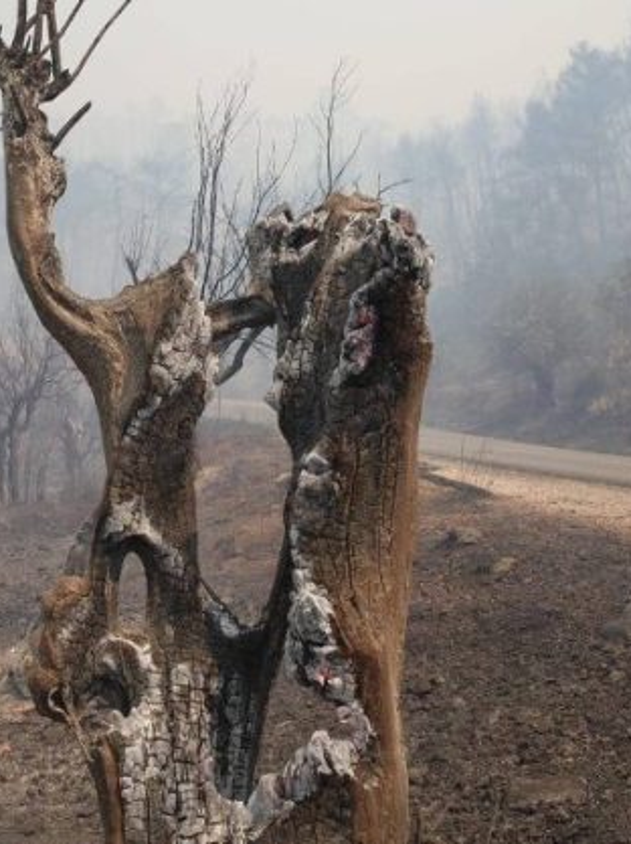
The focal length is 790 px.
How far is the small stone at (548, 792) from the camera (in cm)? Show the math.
Endpoints: (508, 796), (587, 791)
Real size: about 38.8 cm
Apparent size = sqrt((587 - 508)^2 + (796 - 791)^2) = 79 px
Depth = focal length * real size / apparent size = 790 * 38.8 / 79 = 388.0 cm
